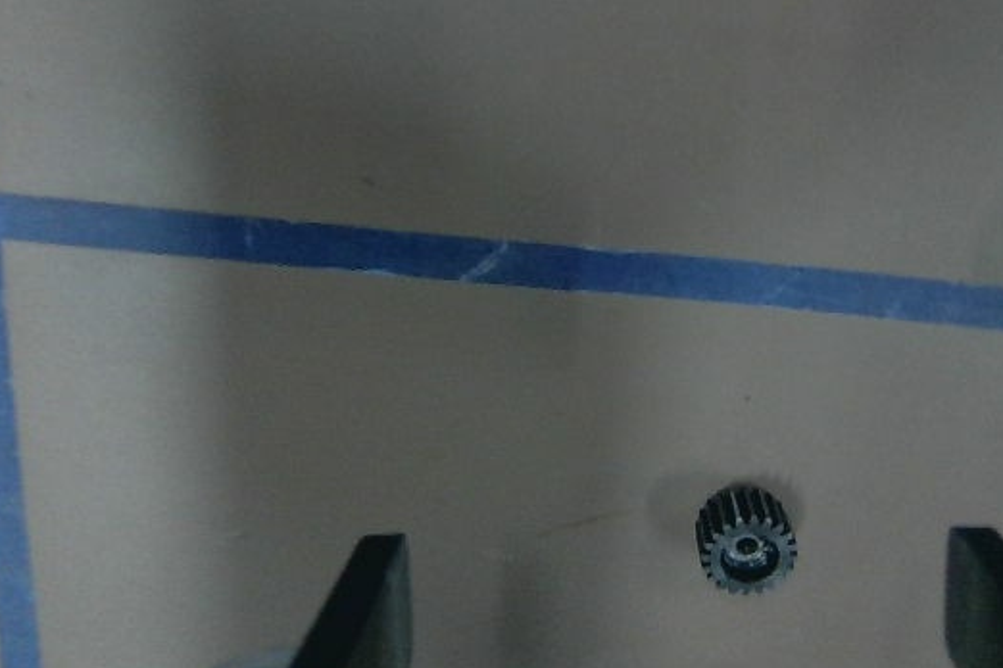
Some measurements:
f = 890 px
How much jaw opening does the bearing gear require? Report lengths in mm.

22 millimeters

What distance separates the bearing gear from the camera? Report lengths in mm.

200 millimeters

